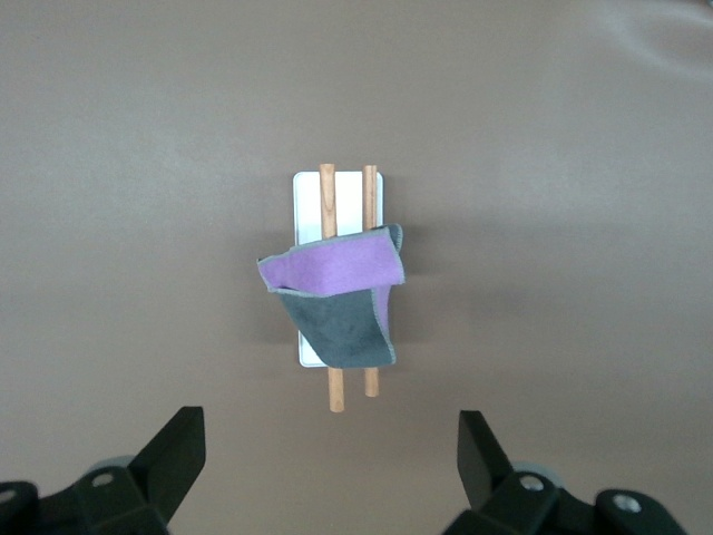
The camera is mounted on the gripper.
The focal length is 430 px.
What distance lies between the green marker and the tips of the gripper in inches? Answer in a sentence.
I don't see a green marker.
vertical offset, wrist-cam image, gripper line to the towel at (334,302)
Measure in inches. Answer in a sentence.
In the gripper frame, the vertical correction needed to align with the towel at (334,302) is 0.5 in up.
